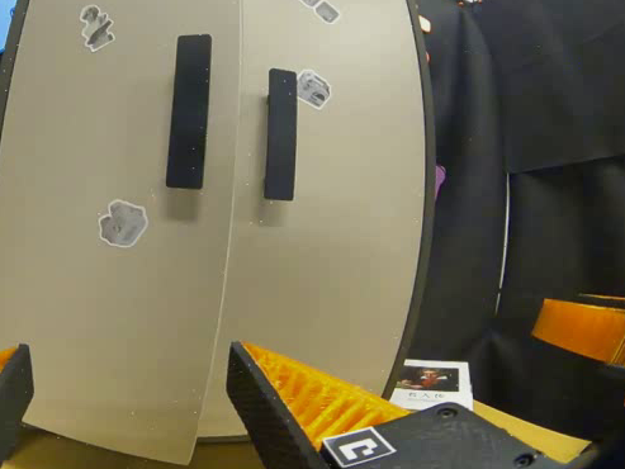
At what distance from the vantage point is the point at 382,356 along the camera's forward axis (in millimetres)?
494

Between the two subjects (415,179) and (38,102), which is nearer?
(38,102)

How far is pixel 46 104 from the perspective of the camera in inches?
11.84

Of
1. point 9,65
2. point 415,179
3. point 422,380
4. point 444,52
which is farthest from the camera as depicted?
point 444,52

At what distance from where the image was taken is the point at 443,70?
3.472ft

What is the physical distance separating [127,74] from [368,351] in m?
0.437

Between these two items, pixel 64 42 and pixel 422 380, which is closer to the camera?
pixel 64 42

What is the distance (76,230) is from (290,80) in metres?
0.253

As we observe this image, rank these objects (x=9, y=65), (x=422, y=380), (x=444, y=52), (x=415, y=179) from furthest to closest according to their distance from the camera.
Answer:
(x=444, y=52) > (x=422, y=380) > (x=415, y=179) > (x=9, y=65)

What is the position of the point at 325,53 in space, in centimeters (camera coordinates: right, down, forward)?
(2.8, -21.3, 40.2)

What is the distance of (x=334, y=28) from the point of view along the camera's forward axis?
1.332ft

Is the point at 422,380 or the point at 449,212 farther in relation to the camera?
the point at 449,212

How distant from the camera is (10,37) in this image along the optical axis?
0.967ft

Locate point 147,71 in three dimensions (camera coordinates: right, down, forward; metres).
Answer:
(-0.136, -0.162, 0.305)

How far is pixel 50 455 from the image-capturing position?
44.1 centimetres

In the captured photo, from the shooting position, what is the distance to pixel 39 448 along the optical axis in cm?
44.8

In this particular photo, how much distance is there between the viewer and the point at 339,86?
413 millimetres

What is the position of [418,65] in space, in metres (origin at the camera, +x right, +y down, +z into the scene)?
(0.155, -0.226, 0.471)

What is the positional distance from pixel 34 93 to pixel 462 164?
3.448 feet

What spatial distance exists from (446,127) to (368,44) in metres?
0.708

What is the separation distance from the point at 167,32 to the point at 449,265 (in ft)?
3.199

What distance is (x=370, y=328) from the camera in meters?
0.477

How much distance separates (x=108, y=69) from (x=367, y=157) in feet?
0.941
